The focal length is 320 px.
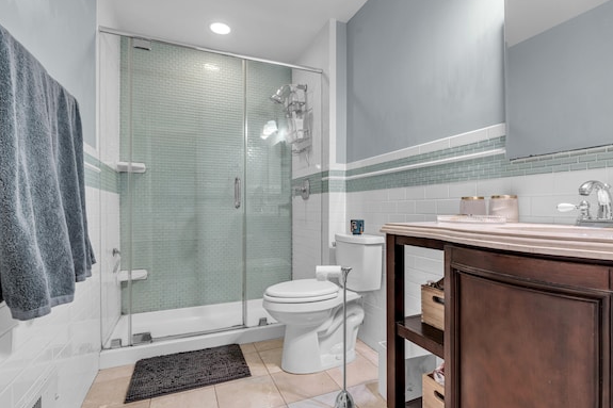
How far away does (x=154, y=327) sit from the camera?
2382 mm

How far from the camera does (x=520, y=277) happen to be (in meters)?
0.68

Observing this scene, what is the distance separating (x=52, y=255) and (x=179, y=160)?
1.76m

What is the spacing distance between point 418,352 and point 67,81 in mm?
2086

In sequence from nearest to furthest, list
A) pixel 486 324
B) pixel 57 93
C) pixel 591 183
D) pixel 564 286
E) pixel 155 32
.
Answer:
pixel 564 286, pixel 486 324, pixel 591 183, pixel 57 93, pixel 155 32

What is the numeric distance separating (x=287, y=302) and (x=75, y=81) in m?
1.49

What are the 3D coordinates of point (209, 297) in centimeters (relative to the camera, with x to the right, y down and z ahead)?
(-81, 79, 267)

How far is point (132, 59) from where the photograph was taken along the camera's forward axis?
230 centimetres

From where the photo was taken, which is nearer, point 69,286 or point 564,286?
point 564,286

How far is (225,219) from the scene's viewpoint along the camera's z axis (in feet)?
8.72

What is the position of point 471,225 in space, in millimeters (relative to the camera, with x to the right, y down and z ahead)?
(522, 68, 993)

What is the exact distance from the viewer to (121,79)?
229 cm

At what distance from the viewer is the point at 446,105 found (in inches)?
62.0

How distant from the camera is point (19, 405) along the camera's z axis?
0.93 m

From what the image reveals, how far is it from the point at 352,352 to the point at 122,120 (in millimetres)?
2210

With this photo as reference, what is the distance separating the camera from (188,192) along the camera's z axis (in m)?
2.61

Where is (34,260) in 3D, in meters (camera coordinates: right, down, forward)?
(-0.62, 0.13, 0.74)

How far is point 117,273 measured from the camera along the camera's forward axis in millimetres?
2220

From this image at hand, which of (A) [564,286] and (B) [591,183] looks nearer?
(A) [564,286]

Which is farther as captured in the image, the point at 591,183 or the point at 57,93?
the point at 57,93

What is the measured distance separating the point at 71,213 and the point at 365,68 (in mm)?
1929

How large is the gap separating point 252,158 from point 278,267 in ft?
3.17

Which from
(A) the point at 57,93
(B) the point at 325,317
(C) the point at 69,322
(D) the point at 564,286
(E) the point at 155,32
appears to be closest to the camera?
(D) the point at 564,286
